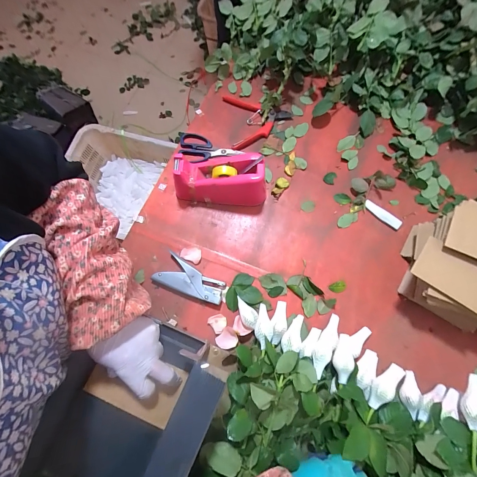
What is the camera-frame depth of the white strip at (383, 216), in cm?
58.0
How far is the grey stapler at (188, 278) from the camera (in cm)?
54.2
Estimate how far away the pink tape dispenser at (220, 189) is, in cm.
56.7
